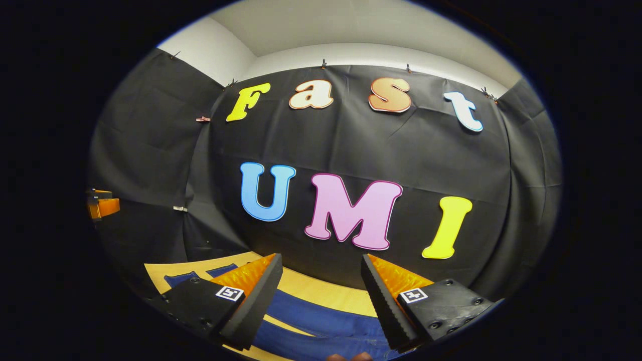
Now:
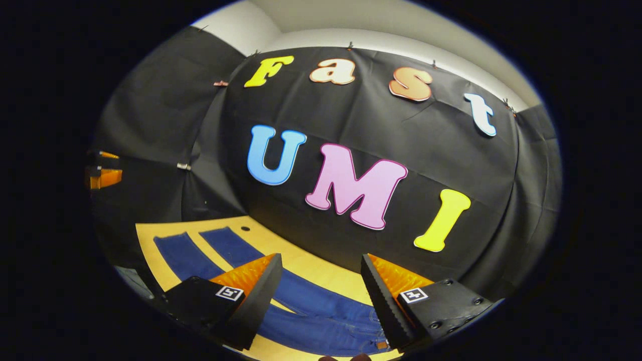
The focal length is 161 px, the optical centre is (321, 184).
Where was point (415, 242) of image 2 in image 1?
[423, 254]
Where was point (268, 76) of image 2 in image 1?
[248, 108]
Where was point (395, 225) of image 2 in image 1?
[399, 242]
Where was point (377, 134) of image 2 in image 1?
[365, 155]
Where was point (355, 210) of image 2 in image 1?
[357, 235]
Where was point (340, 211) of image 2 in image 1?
[341, 239]
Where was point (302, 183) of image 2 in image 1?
[299, 216]
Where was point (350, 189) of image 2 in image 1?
[348, 216]
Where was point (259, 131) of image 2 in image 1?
[248, 169]
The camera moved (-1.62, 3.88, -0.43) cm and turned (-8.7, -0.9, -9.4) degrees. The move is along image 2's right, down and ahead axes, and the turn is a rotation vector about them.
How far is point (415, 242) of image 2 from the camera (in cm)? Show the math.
Same point in image 1: (423, 254)
Lens distortion: too large to triangulate
Depth ~ 54.6 cm
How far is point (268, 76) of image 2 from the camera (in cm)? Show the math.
Same point in image 1: (248, 108)
Lens distortion: too large to triangulate
Depth ~ 76.2 cm
